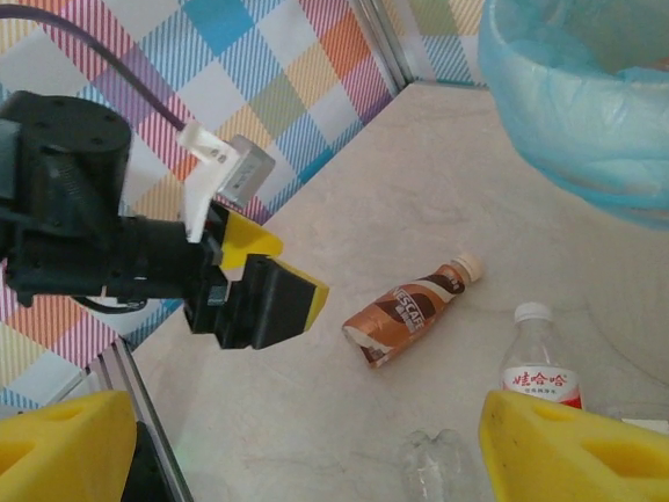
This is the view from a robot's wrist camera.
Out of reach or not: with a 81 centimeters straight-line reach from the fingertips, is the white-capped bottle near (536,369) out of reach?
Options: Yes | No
No
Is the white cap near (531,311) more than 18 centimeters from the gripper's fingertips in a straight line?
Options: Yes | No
Yes
